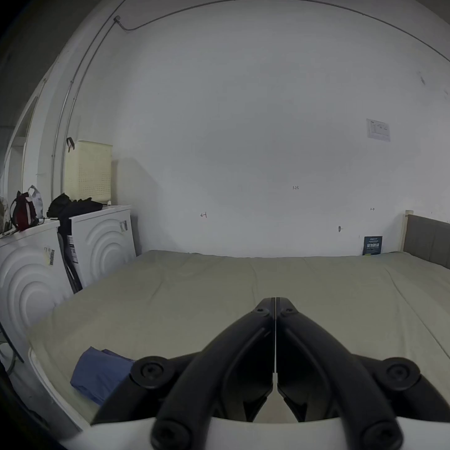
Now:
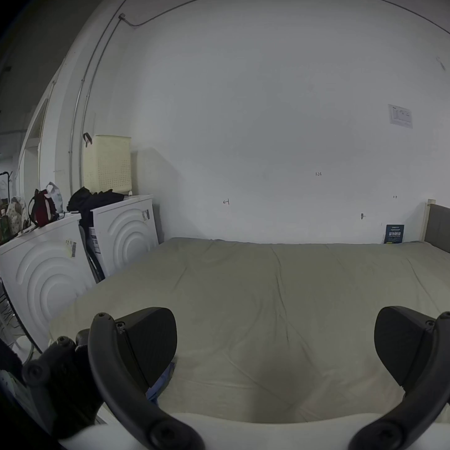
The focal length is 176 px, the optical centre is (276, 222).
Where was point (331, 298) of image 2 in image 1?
[308, 311]
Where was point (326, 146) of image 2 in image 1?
[304, 160]
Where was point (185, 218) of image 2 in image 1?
[162, 230]
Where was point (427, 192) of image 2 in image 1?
[404, 204]
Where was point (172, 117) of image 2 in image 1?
[153, 127]
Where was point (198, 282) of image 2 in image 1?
[173, 295]
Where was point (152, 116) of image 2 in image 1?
[135, 125]
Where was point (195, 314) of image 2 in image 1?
[170, 328]
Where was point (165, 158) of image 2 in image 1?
[145, 168]
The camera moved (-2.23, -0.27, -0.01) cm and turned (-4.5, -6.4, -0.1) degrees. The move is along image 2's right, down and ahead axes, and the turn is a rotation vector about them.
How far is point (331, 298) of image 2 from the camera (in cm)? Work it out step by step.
In image 1: (308, 311)
Lens distortion: too large to triangulate
Depth ≈ 60.0 cm
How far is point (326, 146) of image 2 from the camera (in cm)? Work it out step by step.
In image 1: (304, 160)
Lens distortion: too large to triangulate
Depth ≈ 108.7 cm
